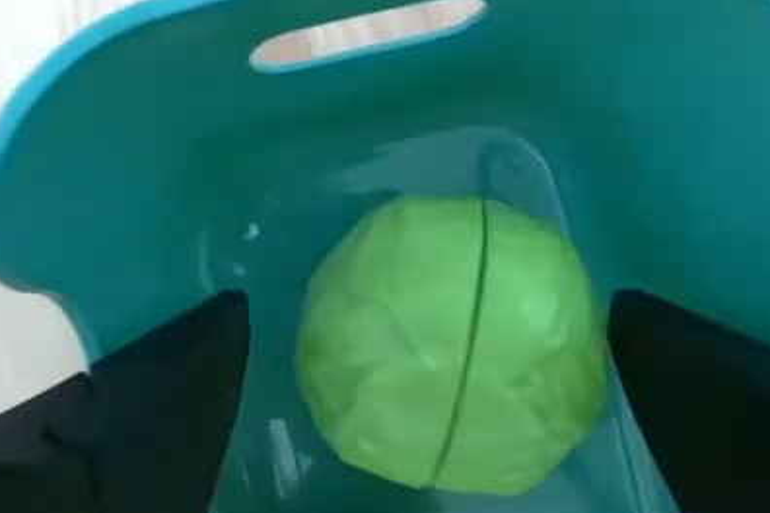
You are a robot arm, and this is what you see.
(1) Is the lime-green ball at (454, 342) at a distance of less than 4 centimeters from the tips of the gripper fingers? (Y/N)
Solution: Y.
